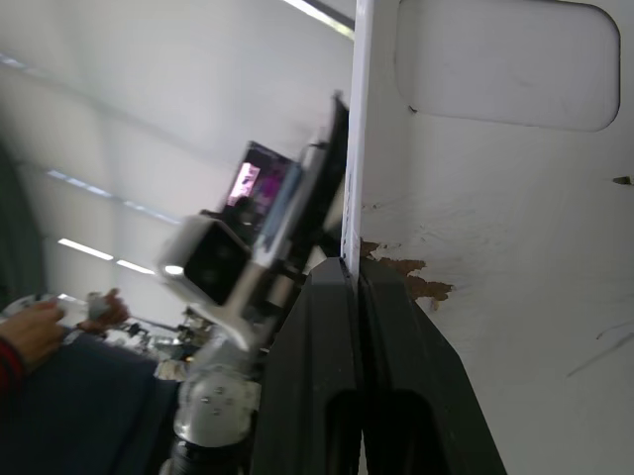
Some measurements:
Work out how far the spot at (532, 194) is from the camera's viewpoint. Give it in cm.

~11.4 centimetres

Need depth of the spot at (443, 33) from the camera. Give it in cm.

~11.5 centimetres

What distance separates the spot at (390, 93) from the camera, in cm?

~11.3 centimetres

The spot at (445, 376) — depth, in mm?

~63 millimetres

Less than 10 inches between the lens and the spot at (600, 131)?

yes

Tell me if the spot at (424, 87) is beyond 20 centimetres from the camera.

no

